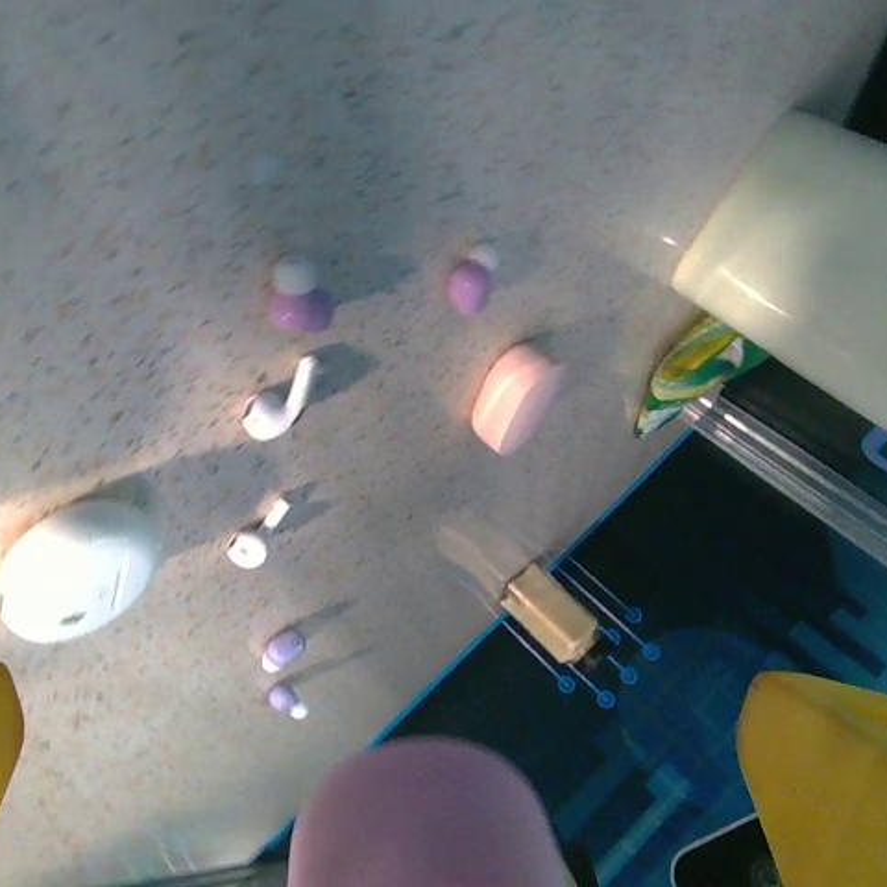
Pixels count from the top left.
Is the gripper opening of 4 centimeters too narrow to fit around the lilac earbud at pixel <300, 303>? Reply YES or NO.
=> NO.
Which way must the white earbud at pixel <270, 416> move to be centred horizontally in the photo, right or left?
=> Right.
